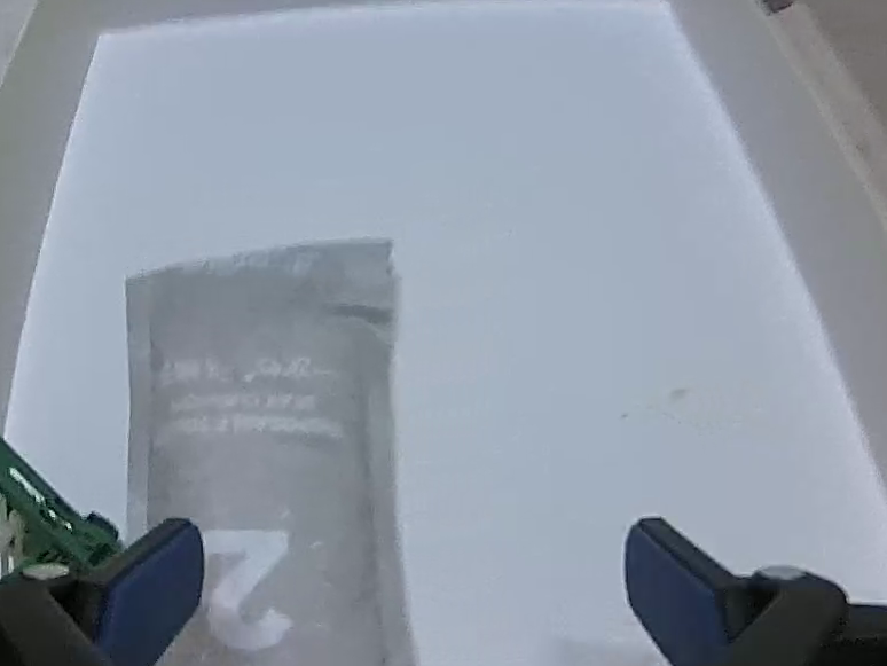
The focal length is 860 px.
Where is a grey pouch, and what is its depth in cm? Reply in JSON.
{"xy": [260, 360], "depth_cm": 22.4}
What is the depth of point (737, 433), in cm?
23.7
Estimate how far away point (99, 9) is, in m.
0.336
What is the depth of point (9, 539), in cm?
19.5
